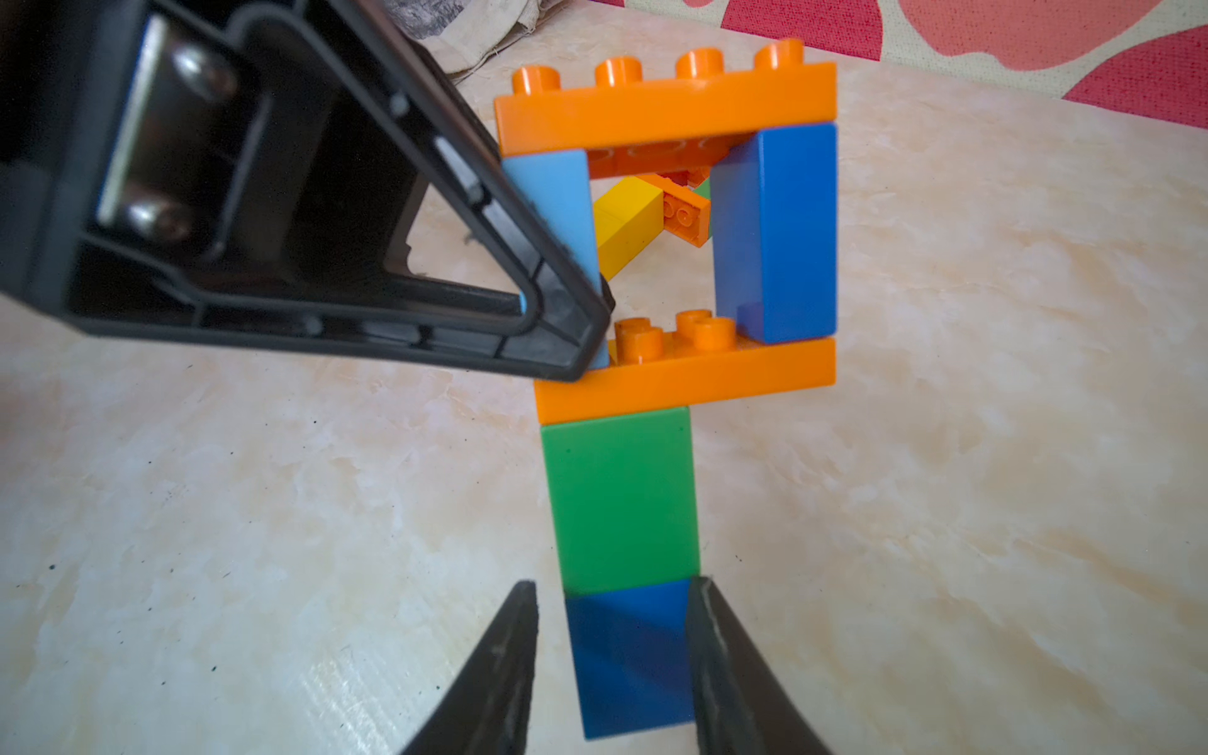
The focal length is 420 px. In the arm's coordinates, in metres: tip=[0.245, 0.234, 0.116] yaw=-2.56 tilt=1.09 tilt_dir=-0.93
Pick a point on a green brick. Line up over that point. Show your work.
Green brick: at (618, 462)
Spot straight below the gripper: (609, 605)
Error right in the picture ≈ 0.005 m
Error up in the picture ≈ 0.018 m
Picture right, in the arm's axes = (cos(yaw), sin(yaw)) = (cos(-2.56), sin(-2.56)) = (-0.836, -0.549)
Picture up, in the arm's axes = (-sin(yaw), cos(yaw)) = (0.549, -0.836)
Move = error right × picture right + error up × picture up = 0.005 × (-0.836, -0.549) + 0.018 × (0.549, -0.836) = (0.006, -0.018) m
Target = tip + move = (0.245, 0.234) + (0.006, -0.018) = (0.251, 0.216) m
Distance to move = √(0.006² + (-0.018)²) = 0.019 m
Lined up to begin with (within 0.02 m)? 0.019 < 0.02, so yes
